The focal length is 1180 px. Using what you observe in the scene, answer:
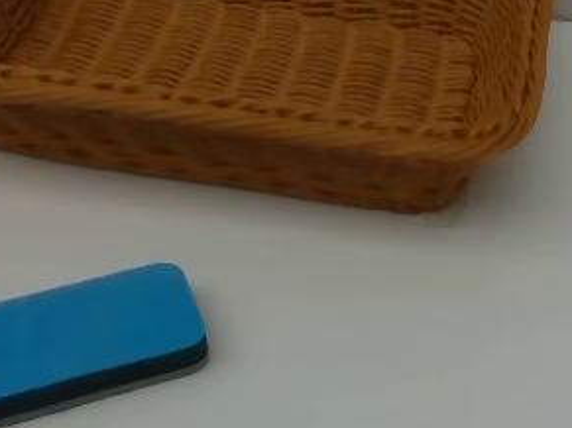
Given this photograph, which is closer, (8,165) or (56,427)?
(56,427)

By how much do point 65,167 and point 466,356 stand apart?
0.699 ft

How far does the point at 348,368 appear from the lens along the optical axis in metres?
0.479

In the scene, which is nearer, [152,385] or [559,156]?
[152,385]

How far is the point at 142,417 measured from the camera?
1.522ft

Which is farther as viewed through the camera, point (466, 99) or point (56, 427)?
point (466, 99)

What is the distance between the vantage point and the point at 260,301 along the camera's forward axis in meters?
0.507

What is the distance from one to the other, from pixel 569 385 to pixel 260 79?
9.67 inches

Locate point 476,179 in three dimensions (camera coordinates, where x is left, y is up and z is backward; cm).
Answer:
(-9.0, 1.7, -56.1)

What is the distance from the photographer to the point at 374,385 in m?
0.472

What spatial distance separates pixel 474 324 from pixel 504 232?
0.059 m

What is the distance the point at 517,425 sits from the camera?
1.494 feet

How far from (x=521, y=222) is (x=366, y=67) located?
14.0cm

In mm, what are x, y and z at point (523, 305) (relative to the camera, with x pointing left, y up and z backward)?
(-102, -39, -501)

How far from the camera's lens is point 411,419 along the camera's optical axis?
0.459 metres

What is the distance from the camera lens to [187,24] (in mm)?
663

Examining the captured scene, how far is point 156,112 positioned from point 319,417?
0.146 m

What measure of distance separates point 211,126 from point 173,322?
8.6cm

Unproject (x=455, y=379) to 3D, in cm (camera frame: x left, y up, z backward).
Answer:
(-6.8, -6.7, -47.3)

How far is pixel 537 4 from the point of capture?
56.2cm

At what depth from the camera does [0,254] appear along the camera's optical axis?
0.531m
